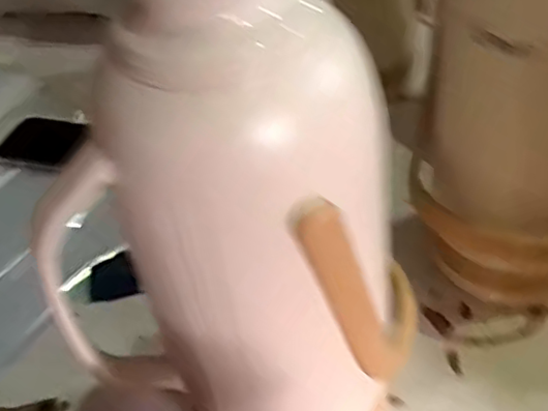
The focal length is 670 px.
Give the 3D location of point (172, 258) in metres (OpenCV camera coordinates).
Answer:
(-0.052, 0.027, 0.348)

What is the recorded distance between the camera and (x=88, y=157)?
0.331m

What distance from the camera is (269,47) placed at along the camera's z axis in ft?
0.994

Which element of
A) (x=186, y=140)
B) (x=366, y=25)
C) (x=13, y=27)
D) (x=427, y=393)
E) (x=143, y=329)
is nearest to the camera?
(x=186, y=140)

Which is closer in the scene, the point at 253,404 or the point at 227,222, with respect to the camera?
the point at 227,222

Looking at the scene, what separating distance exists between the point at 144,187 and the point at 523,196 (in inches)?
11.77

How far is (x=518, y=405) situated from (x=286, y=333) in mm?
253

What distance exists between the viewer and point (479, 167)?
49.0 cm

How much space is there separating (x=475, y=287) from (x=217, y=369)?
0.286 meters

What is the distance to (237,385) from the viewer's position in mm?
405

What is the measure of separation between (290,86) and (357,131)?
5.1cm

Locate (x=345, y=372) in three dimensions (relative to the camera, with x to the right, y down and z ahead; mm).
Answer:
(46, 105, 425)

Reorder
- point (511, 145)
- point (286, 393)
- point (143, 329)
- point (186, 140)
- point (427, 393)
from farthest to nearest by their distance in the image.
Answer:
point (143, 329)
point (427, 393)
point (511, 145)
point (286, 393)
point (186, 140)

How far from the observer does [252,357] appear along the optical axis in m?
0.390

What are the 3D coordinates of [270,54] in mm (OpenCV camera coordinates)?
(-1, -69, 305)

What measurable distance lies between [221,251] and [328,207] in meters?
0.069

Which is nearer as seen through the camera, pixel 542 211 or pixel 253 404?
pixel 253 404

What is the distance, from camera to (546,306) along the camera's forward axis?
0.581 meters

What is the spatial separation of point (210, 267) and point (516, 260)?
27.6 centimetres

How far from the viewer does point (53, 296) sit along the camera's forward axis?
1.161 feet

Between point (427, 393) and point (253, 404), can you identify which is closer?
point (253, 404)

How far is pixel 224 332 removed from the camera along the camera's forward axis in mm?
379

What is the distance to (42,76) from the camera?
0.928 m
